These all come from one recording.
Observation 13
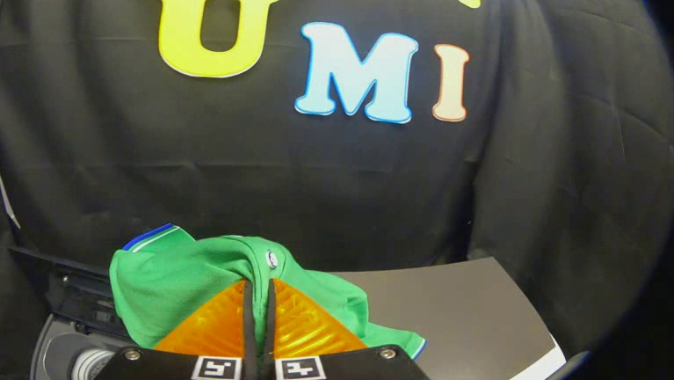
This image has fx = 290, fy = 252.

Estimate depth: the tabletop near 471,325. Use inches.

Roughly 13.2 inches

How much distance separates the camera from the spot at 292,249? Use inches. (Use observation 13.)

Roughly 36.4 inches

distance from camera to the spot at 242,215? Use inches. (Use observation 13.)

Roughly 32.0 inches

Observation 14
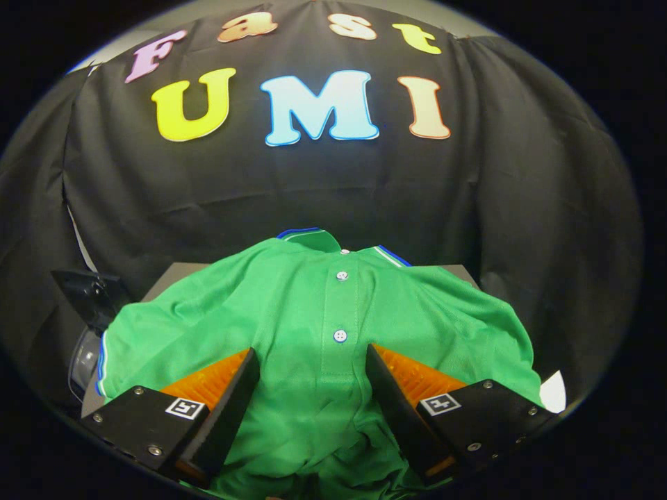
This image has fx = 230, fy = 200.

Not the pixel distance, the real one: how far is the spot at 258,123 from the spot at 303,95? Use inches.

Roughly 6.9 inches

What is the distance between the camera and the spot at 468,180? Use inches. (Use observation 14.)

Roughly 27.7 inches

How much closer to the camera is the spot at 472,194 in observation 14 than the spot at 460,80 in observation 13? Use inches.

6.1 inches

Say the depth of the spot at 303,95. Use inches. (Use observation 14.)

Roughly 21.3 inches

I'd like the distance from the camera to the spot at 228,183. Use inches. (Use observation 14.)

Roughly 25.9 inches

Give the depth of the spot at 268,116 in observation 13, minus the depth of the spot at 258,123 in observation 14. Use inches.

5.9 inches

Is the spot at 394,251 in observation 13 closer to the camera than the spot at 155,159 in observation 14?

No

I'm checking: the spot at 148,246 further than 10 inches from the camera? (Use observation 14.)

Yes

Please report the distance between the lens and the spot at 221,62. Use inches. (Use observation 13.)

Roughly 24.2 inches

